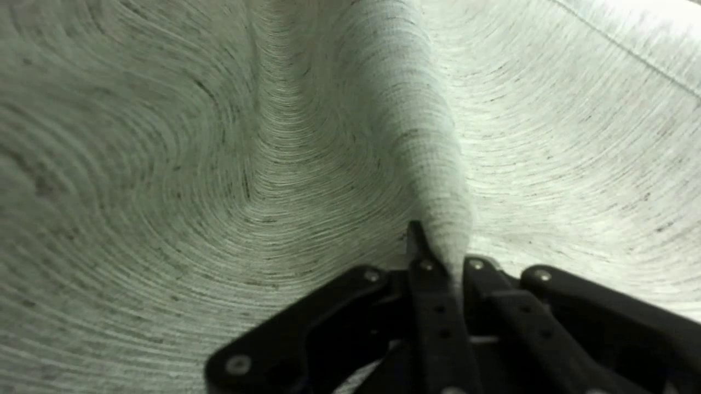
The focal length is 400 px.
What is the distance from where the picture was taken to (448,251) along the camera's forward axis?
0.454ft

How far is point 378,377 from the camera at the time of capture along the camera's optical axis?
0.283 ft

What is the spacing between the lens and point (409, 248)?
5.89 inches

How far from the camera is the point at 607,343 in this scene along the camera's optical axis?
0.339ft

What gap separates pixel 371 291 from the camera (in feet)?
0.38

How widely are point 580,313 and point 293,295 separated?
0.12m

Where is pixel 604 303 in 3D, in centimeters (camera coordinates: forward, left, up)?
(10.7, -6.7, -2.8)

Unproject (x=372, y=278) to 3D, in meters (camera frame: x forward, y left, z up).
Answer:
(0.120, -0.006, -0.024)

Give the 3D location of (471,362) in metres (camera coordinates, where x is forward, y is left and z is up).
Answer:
(0.079, -0.023, -0.032)

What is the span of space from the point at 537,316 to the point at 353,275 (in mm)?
50

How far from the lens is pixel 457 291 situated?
0.12 metres

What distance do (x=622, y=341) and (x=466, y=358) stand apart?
0.163 ft

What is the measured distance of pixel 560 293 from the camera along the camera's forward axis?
112mm

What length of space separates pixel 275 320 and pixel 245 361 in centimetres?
1.5

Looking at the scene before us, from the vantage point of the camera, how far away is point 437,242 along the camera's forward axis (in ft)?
0.47

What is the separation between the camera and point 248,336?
3.79 inches

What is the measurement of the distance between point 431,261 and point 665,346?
2.46 inches
